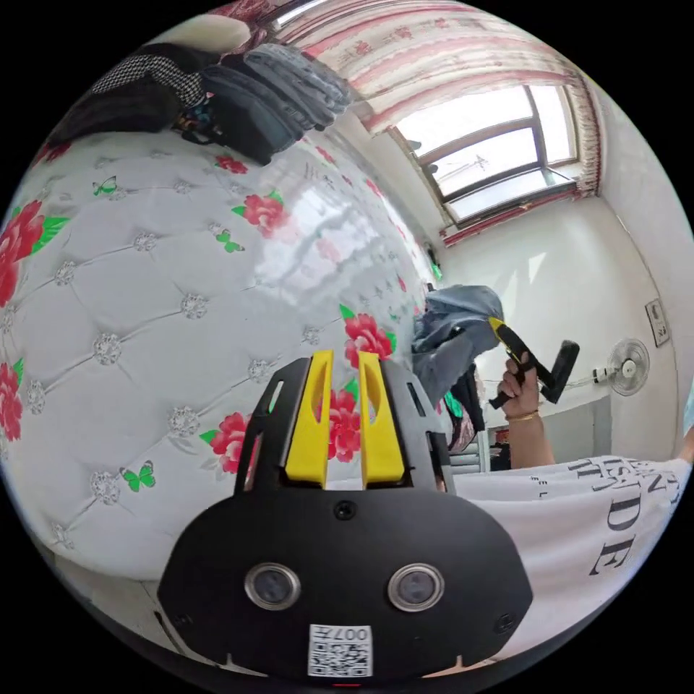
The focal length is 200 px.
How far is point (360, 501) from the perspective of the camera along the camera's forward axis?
0.159 ft

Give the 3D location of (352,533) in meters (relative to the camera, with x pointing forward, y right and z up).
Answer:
(0.040, 0.001, -0.047)

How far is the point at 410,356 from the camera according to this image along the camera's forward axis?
732mm

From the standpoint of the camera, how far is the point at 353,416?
0.393 metres

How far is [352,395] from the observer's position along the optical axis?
0.413 m

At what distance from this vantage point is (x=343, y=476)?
321 mm

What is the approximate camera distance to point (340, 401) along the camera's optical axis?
15.03 inches

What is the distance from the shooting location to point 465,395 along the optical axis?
1.023m

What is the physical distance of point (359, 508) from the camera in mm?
47

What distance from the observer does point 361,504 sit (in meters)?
0.048
